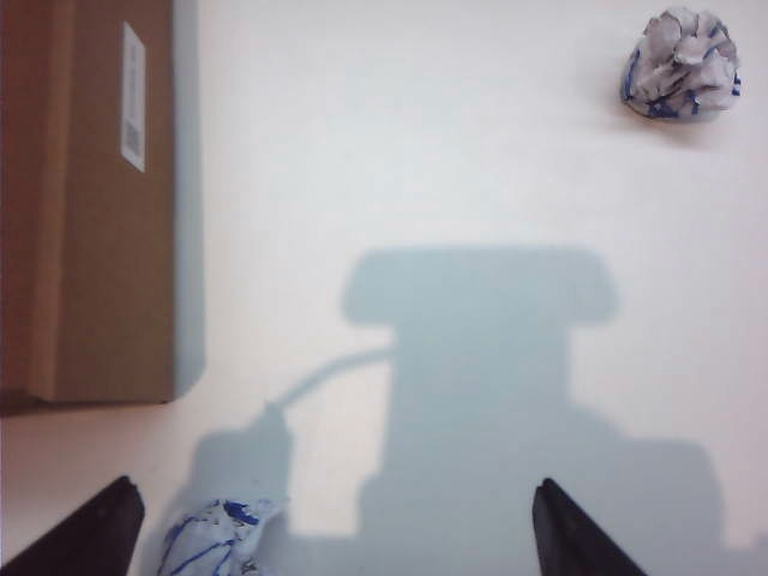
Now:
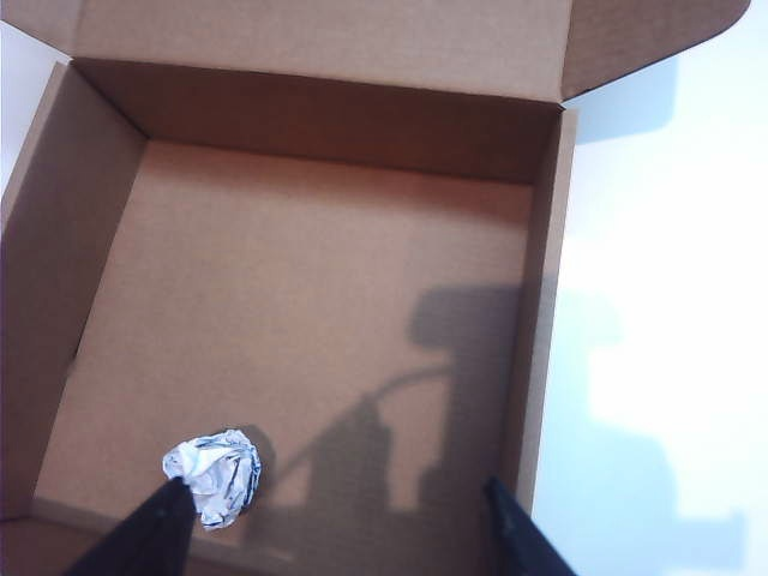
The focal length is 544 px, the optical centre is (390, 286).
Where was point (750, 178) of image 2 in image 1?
out of view
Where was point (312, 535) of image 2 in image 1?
out of view
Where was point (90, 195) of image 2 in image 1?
out of view
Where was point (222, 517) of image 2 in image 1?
out of view
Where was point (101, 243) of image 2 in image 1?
out of view
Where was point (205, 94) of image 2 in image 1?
out of view
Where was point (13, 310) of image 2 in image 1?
out of view
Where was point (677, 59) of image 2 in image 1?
out of view
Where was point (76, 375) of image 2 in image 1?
out of view
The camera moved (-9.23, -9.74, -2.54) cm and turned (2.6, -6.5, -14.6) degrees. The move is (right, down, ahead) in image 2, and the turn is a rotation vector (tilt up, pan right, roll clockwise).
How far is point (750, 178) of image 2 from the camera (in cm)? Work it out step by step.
In image 1: out of view, so can't triangulate
Depth: about 23.6 cm
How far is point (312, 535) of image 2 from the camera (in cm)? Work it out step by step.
In image 1: out of view, so can't triangulate
Depth: about 21.9 cm
